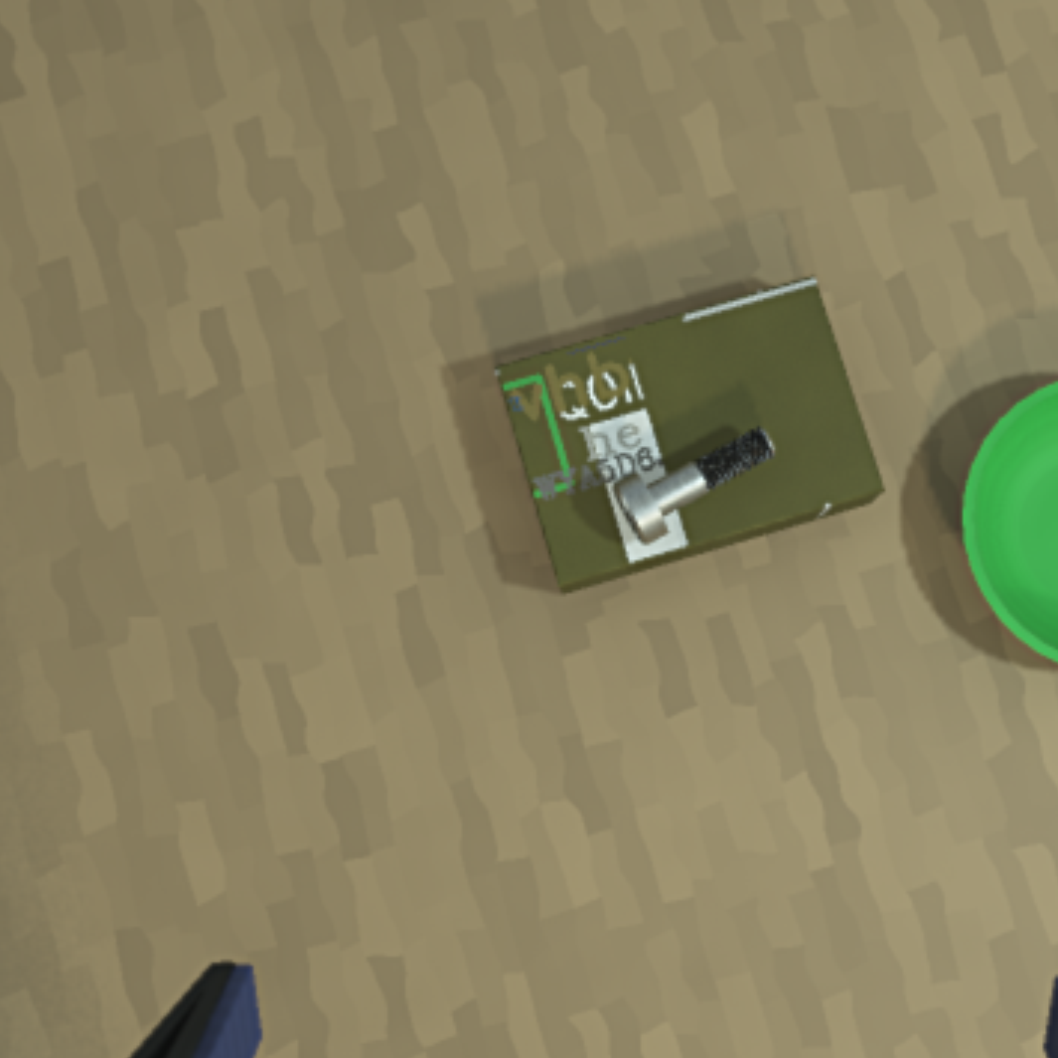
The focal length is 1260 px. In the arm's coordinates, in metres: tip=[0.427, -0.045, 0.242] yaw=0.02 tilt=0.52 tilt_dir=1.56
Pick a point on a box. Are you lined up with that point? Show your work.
Box: at (683, 415)
Where the gripper would land: (641, 826)
Error right in the picture: about 0.010 m
Error up in the picture: about 0.115 m
Picture right, in the arm's axes = (cos(yaw), sin(yaw)) = (cos(0.02), sin(0.02)) = (1.000, 0.020)
Picture up, in the arm's axes = (-sin(yaw), cos(yaw)) = (-0.020, 1.000)
Move = error right * picture right + error up * picture up = 0.010 * (1.000, 0.020) + 0.115 * (-0.020, 1.000) = (0.008, 0.115) m
Goal = tip + move = (0.427, -0.045) + (0.008, 0.115) = (0.435, 0.070) m
Distance to move = sqrt(0.008^2 + 0.115^2) = 0.115 m
Lined up (within 0.02 m)? 0.115 >= 0.02, so no
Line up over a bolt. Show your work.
Bolt: at (686, 484)
Where the gripper would land: (641, 826)
Error right in the picture: about 0.011 m
Error up in the picture: about 0.093 m
Picture right, in the arm's axes = (cos(yaw), sin(yaw)) = (cos(0.02), sin(0.02)) = (1.000, 0.020)
Picture up, in the arm's axes = (-sin(yaw), cos(yaw)) = (-0.020, 1.000)
Move = error right * picture right + error up * picture up = 0.011 * (1.000, 0.020) + 0.093 * (-0.020, 1.000) = (0.009, 0.093) m
Goal = tip + move = (0.427, -0.045) + (0.009, 0.093) = (0.436, 0.048) m
Distance to move = sqrt(0.009^2 + 0.093^2) = 0.093 m
Lined up before moving (within 0.02 m)? 0.093 >= 0.02, so no
